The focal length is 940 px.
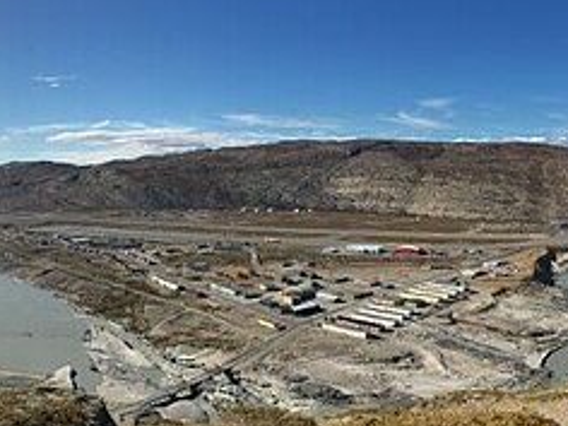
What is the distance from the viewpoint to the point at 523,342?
2566 inches

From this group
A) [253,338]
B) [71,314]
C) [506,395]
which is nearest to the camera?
[506,395]

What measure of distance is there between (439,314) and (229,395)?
95.5 feet

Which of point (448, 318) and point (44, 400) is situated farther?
point (448, 318)

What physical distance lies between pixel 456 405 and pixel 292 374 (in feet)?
56.3

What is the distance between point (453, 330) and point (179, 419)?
100 feet

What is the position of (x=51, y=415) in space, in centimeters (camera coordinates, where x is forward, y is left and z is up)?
(2723, 690, -608)

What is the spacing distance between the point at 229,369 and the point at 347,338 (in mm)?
10676

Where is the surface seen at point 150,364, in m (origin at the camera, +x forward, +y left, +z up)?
(56.42, 8.10, -9.20)

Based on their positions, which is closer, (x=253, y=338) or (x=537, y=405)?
(x=537, y=405)

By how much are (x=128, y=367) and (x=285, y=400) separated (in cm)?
1195

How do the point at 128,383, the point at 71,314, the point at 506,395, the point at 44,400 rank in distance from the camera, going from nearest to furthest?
the point at 44,400
the point at 506,395
the point at 128,383
the point at 71,314

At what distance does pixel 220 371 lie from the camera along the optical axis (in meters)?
53.7

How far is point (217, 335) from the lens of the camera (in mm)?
64191

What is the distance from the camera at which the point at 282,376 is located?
5328 cm

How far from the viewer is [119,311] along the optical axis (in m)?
75.4

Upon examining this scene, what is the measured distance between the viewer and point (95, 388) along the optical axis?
49.4 metres

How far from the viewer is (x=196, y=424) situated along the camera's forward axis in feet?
123

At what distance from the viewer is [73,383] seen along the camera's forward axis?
47877 mm

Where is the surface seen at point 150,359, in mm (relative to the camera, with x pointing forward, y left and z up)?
(57824, 8303, -9129)

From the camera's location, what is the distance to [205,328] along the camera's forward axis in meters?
66.6

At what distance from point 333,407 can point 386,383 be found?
648cm

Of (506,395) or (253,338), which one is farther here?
(253,338)
